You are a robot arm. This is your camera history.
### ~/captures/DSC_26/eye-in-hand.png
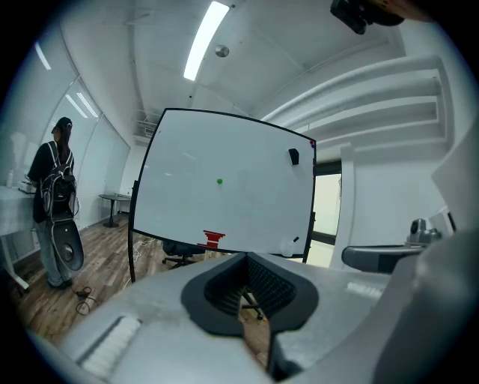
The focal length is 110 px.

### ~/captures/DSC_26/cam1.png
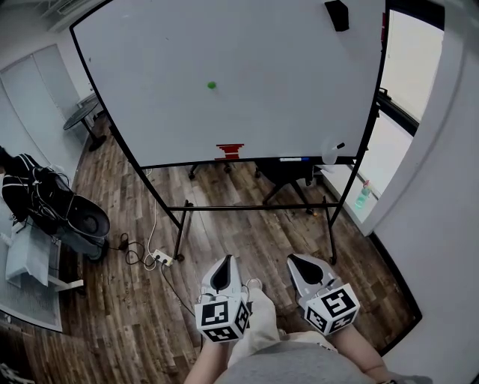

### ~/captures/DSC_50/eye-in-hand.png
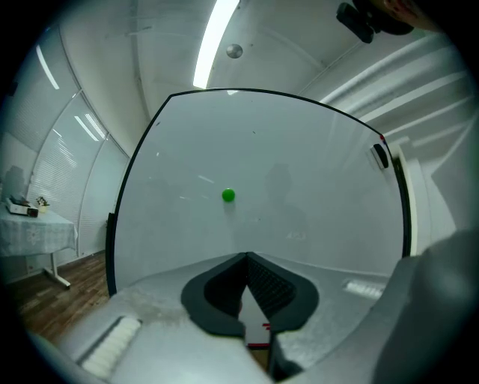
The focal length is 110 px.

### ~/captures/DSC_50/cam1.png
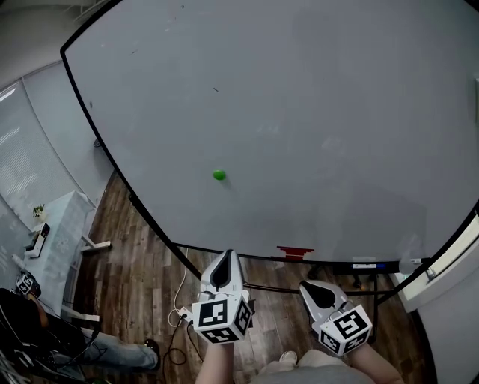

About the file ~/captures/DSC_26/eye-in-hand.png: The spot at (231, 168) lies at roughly 662 millimetres from the camera.
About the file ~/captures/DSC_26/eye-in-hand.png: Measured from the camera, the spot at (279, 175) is 702 millimetres away.
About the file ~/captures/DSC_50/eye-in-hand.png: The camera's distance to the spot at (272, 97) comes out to 357 millimetres.
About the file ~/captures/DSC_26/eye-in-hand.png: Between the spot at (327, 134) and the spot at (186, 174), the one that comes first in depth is the spot at (186, 174).
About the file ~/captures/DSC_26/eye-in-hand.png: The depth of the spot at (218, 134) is 669 millimetres.
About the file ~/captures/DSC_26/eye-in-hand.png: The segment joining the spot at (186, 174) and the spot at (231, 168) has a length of 269 millimetres.
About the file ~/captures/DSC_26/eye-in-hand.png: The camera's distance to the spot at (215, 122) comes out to 672 millimetres.
